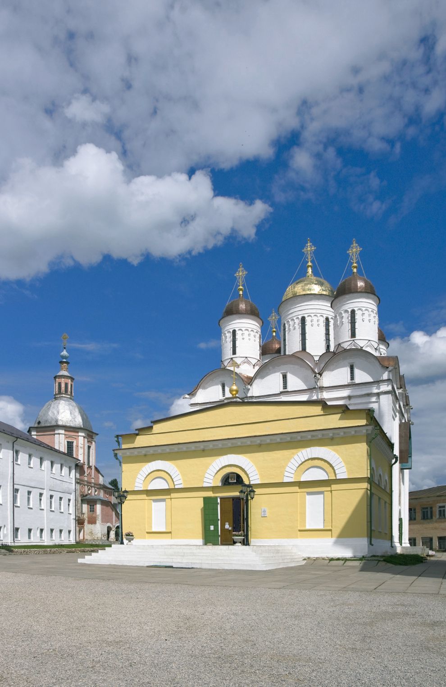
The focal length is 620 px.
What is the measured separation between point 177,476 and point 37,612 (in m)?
16.8

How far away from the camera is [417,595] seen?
1117 cm

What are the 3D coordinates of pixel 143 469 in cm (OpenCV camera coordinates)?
(-341, 544, 2659)

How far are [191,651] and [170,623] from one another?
173cm

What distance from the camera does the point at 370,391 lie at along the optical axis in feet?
113

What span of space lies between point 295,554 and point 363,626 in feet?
46.6

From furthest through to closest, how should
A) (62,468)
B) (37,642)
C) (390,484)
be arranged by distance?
(62,468) > (390,484) > (37,642)

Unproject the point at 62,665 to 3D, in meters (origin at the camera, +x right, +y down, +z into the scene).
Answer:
(-1.50, 3.02, 5.77)

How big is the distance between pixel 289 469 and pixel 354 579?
29.1 feet

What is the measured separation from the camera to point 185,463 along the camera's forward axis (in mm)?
25656

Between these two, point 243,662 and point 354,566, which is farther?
point 354,566

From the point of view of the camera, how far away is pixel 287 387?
122ft

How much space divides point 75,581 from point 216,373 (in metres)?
27.0

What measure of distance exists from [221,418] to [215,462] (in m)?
1.82

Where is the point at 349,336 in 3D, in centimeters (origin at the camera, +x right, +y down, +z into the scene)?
(786, -45, 3834)

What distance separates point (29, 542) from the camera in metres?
40.3

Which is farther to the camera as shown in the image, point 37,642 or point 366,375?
point 366,375

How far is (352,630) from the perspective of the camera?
752 cm

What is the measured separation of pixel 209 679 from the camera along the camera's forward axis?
5.33 m

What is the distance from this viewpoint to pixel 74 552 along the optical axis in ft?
110

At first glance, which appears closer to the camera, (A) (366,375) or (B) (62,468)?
(A) (366,375)

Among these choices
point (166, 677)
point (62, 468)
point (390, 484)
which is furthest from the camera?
point (62, 468)

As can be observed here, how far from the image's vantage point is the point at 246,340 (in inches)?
1692
